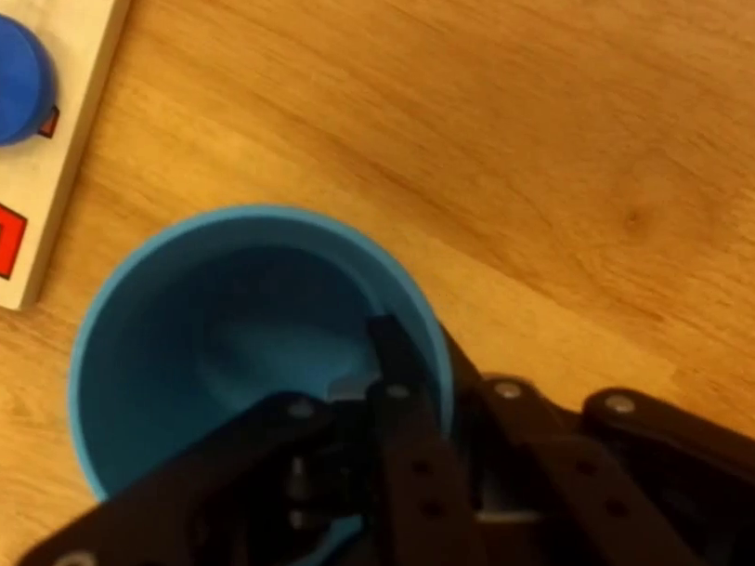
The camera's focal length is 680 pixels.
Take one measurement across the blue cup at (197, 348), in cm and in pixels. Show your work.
Physical span ~ 7.6 cm
Opposite edges: (70, 373), (426, 303)
Apparent span = sqrt((426 - 70)**2 + (373 - 303)**2) = 363 px
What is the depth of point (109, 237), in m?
0.224
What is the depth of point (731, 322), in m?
0.201
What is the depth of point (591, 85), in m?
0.196
